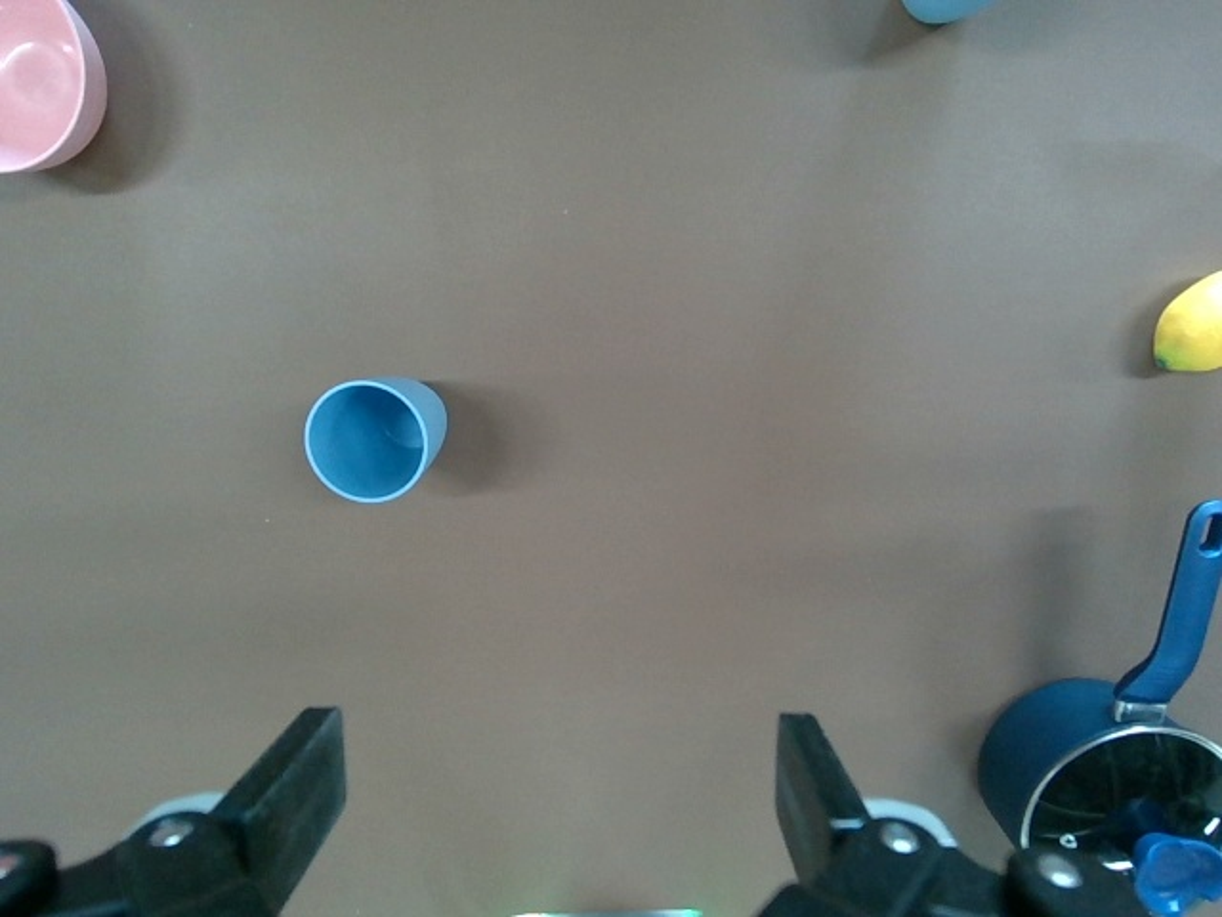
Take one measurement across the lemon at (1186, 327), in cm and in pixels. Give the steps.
Real size ≈ 5.8 cm
Edge pixels: (1186, 289), (1186, 371)
Size in pixels = 371 − 289 = 82 px
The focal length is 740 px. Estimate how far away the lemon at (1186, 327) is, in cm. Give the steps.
Depth = focal length × real size ÷ size in pixels = 740 × 5.8 ÷ 82 = 52.3 cm
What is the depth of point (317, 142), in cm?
52.8
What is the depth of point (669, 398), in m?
0.563
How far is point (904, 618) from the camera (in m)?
0.598
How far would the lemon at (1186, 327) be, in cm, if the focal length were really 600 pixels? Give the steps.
Depth = focal length × real size ÷ size in pixels = 600 × 5.8 ÷ 82 = 42.4 cm
